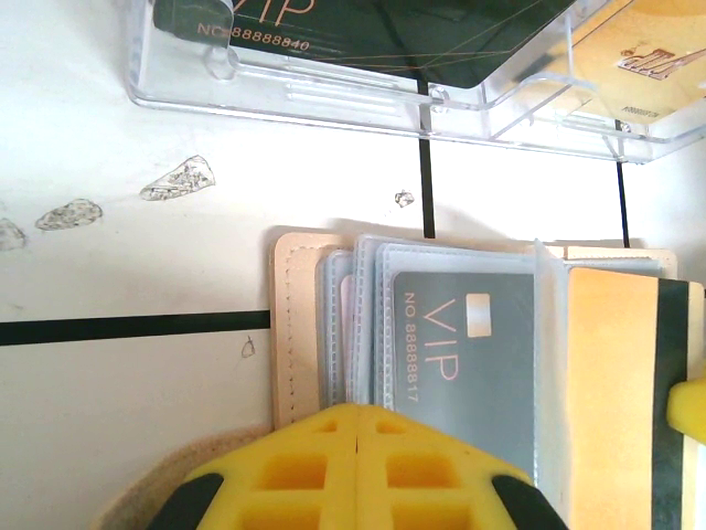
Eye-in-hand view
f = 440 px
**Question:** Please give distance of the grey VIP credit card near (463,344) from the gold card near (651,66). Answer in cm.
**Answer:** 10.9

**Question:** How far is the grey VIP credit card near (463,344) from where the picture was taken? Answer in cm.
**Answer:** 10.7

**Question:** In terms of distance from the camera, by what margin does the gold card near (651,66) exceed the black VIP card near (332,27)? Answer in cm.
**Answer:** 4.1

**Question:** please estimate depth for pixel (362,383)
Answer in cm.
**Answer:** 9.5

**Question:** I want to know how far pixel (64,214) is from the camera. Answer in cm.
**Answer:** 7.9

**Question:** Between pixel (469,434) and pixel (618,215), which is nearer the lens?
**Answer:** pixel (469,434)

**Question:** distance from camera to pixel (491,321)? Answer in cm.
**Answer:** 11.2

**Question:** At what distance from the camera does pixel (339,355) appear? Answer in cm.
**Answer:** 9.7

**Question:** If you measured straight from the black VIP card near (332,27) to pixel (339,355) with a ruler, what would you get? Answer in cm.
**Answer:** 7.2

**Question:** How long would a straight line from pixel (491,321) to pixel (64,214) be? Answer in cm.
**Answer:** 9.7

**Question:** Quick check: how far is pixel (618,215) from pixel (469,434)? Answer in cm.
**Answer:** 11.5

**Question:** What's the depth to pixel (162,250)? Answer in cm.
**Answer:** 8.7

